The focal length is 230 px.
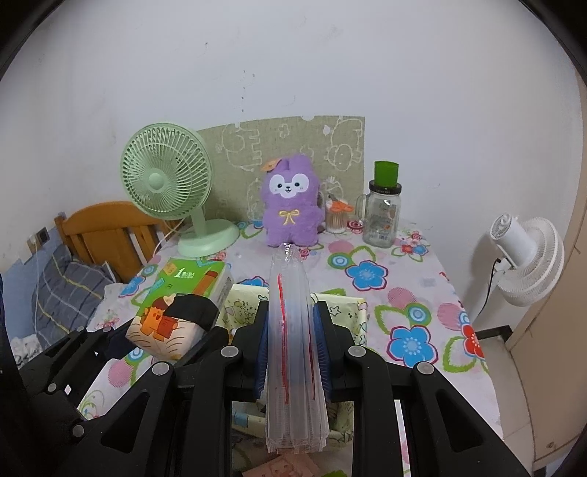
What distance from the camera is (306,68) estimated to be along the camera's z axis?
41.4cm

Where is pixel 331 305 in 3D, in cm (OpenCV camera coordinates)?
(4.5, 6.0, 24.7)

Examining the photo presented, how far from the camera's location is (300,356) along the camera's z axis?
0.092 metres

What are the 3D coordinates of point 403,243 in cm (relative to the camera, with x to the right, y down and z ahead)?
(26.9, -1.9, 50.0)

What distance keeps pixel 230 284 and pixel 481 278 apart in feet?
3.117

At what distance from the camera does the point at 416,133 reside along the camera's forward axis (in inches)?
18.18

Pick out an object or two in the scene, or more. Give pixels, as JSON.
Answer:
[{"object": "white fan", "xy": [524, 257]}]

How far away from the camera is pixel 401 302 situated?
1.142ft

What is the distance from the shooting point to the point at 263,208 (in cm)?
64.2

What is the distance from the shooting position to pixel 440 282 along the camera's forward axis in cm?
37.4

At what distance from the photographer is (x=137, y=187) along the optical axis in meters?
0.388

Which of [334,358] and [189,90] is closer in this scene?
[334,358]

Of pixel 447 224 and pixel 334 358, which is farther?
pixel 447 224

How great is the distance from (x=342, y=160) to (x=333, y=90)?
18.9cm

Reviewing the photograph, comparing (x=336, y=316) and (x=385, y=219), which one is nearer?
(x=336, y=316)

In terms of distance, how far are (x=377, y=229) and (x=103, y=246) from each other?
1094 millimetres

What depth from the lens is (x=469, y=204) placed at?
1.738 feet

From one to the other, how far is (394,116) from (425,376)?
1.916 ft
